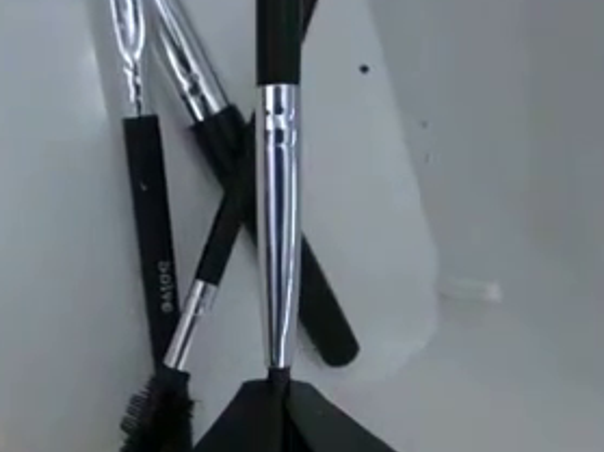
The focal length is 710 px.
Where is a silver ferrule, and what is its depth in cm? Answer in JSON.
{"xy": [278, 145], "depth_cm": 10.3}
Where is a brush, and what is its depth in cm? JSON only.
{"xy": [122, 14], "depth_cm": 14.8}
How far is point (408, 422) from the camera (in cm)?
15.9
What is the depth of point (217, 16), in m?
0.167
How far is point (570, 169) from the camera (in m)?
0.133
